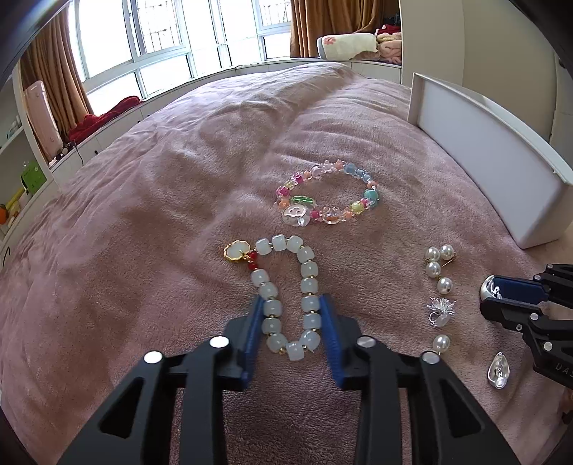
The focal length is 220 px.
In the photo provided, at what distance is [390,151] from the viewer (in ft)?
0.69

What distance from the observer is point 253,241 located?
0.15m

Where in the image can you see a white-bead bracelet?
[286, 285]

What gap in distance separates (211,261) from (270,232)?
0.04 meters

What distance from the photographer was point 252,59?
1.87 m

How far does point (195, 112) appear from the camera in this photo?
0.48m

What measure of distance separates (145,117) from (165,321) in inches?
60.70

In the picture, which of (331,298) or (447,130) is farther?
(447,130)

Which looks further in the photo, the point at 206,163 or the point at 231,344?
the point at 206,163

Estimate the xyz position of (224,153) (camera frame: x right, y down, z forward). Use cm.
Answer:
(-7.0, -10.1, 21.6)

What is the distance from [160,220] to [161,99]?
1547mm

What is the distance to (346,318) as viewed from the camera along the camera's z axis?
0.317ft

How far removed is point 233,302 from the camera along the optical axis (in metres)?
0.12

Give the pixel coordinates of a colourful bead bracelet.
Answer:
[326,198]

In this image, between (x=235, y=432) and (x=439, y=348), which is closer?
(x=235, y=432)

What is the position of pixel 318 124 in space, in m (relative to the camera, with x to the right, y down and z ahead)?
(0.038, -0.160, 0.254)

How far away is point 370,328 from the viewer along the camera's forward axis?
110 millimetres

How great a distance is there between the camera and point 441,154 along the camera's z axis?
228 mm

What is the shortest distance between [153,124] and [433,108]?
29.49 inches
